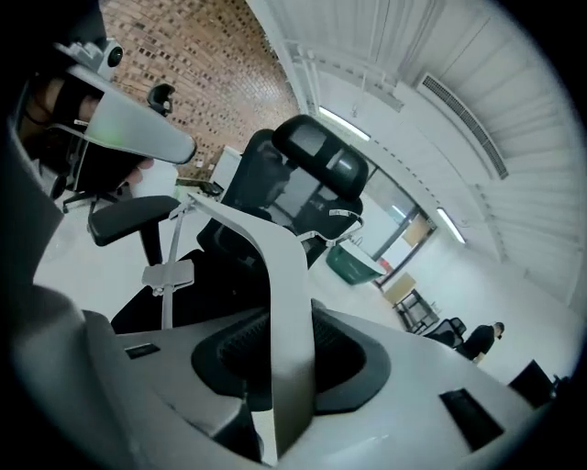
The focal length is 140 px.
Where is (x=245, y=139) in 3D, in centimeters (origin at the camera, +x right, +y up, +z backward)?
(-108.8, 211.4, -274.9)

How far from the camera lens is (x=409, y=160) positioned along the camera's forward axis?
2903mm

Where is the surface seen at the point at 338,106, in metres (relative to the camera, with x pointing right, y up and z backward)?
(1.259, 3.460, -2.920)

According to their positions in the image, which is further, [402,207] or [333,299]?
[402,207]

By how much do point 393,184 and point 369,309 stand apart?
4.049m

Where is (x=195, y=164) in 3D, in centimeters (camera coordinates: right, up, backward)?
(-184.1, 128.3, -217.0)

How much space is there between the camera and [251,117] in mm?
2389

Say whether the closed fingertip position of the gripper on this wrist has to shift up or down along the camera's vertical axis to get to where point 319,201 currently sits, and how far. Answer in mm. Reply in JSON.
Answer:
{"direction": "up", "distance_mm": 184}

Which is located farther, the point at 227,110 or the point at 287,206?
the point at 227,110

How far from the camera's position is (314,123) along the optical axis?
1.483 feet

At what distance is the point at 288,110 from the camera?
10.046 feet

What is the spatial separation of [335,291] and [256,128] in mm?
4121

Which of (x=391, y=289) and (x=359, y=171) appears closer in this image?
(x=359, y=171)

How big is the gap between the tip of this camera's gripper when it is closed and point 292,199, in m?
0.501

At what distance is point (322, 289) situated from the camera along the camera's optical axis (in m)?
2.651

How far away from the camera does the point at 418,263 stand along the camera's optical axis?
4002 mm

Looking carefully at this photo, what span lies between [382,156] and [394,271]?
4.212 m

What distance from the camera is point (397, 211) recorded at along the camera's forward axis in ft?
13.788

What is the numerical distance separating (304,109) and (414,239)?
579.6cm

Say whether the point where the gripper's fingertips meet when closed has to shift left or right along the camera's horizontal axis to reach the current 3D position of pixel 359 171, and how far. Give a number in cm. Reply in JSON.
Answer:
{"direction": "right", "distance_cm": 27.9}

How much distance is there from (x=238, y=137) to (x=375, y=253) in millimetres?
5590

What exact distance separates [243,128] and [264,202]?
9.687ft

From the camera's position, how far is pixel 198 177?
2.429m

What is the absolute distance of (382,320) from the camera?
2880 millimetres

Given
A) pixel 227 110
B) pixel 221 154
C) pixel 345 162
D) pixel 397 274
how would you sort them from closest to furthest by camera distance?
pixel 345 162 → pixel 227 110 → pixel 221 154 → pixel 397 274

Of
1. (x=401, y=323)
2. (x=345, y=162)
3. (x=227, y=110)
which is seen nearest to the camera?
(x=345, y=162)

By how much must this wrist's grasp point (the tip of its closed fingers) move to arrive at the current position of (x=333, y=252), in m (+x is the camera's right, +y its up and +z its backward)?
(1.122, -0.514, -3.611)
